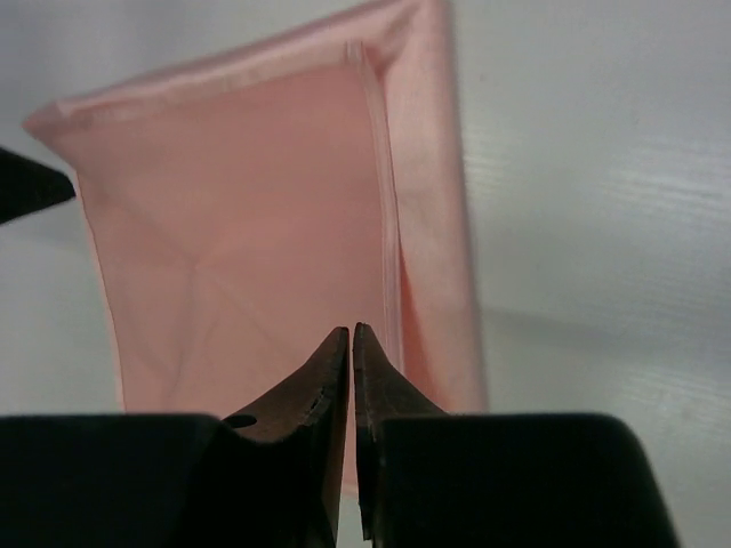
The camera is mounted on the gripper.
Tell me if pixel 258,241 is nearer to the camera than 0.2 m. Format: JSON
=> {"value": false}
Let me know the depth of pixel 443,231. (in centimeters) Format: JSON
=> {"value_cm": 20.7}
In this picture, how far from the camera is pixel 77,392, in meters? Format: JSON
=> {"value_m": 0.340}
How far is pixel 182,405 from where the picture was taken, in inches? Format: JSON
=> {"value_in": 11.5}
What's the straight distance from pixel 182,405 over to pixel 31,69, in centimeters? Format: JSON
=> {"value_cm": 24.9}
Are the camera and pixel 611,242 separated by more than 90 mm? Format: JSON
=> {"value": true}
